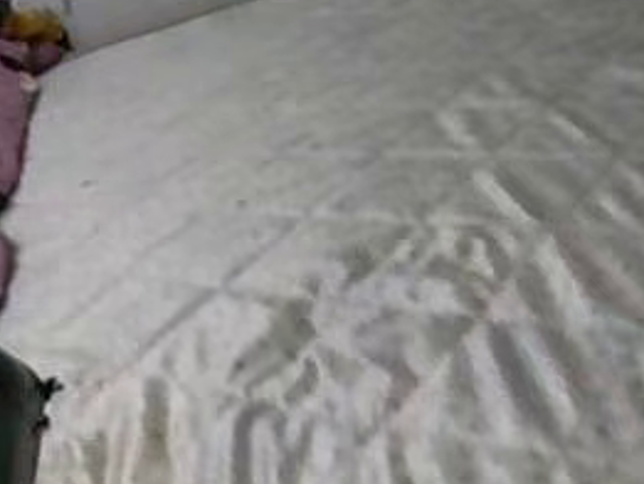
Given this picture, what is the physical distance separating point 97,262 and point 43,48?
662 mm

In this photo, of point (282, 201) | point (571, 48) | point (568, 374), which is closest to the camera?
point (568, 374)

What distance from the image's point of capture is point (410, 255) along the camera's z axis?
648 millimetres

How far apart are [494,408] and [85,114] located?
2.528 ft

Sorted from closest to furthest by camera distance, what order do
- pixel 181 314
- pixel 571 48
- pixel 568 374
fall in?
1. pixel 568 374
2. pixel 181 314
3. pixel 571 48

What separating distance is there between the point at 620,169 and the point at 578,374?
0.739ft

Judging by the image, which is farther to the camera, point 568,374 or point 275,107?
point 275,107

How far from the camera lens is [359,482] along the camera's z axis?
46.5 cm

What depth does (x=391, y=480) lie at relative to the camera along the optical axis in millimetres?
461

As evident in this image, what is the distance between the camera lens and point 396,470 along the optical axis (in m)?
0.467

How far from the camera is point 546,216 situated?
0.647m

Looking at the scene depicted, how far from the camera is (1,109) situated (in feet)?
3.814

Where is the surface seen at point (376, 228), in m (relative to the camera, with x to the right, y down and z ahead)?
(0.037, -0.007, 0.694)

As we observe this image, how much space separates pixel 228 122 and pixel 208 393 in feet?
1.488

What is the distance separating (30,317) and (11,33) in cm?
70.1

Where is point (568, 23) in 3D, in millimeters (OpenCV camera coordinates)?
(228, -199, 964)

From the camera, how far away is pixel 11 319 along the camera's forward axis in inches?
28.71

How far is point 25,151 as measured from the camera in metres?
1.079

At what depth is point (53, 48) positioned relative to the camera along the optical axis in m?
1.360

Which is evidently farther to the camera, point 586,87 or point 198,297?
point 586,87

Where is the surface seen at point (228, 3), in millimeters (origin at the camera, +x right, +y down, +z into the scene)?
(-129, -321, 1417)

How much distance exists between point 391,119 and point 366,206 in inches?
6.32

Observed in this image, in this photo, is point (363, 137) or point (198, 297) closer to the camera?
point (198, 297)
